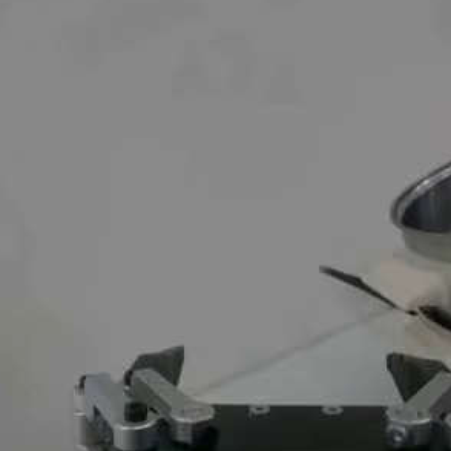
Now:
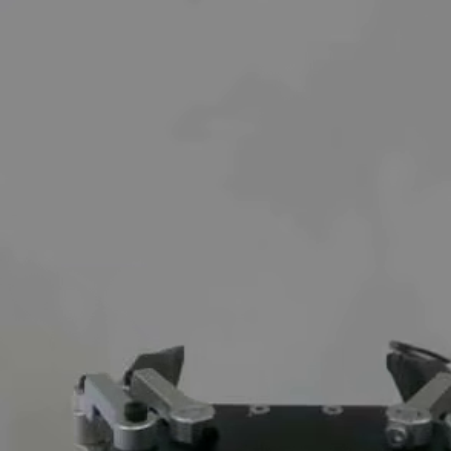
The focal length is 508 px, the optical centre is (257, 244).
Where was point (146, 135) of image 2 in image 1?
[71, 47]
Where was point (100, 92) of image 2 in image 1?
out of view
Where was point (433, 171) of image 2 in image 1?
[370, 98]
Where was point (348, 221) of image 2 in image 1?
[284, 147]
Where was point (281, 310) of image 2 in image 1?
[214, 236]
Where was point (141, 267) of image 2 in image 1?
[67, 189]
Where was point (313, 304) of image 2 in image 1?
[246, 231]
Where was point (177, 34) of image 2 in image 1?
out of view
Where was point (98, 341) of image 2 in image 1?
[21, 265]
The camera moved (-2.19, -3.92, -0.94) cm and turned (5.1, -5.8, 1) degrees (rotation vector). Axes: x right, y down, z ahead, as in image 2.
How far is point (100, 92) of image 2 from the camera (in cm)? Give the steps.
In image 1: out of view, so can't triangulate
Depth: about 66.9 cm
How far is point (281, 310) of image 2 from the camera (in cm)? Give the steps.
In image 1: (214, 236)
Lens distortion: small
Corrected for the turn = (214, 236) rotated by (-5.1, 5.8, -1) degrees = (266, 282)
Disparity in y = 282 - 310 = -28 px
Pixels from centre = 282 - 244 = 38 px
Depth = (focal length * move down - pixels from centre * move ahead) / disparity = (508 * (-3.92) - 38 * (-0.94)) / (-28) = (-1991.36 - (-35.72)) / (-28) = -1955.64 / (-28) = 69.8 cm
